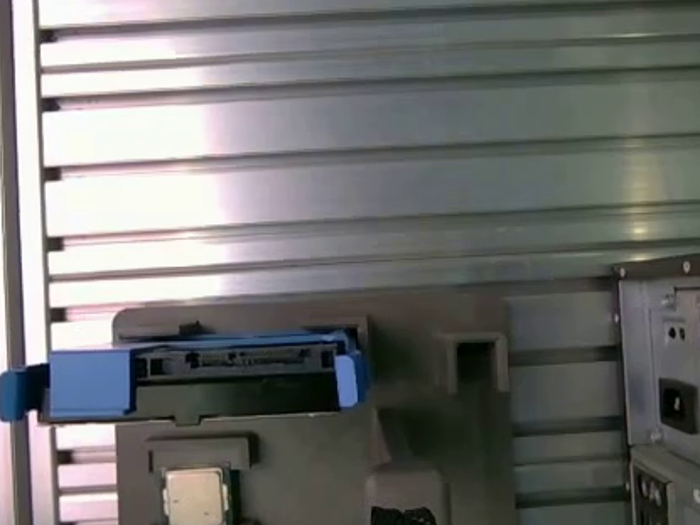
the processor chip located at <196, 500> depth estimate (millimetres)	348
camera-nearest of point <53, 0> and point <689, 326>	point <689, 326>
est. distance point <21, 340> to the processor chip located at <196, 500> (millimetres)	136
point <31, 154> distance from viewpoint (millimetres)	380
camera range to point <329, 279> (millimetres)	376
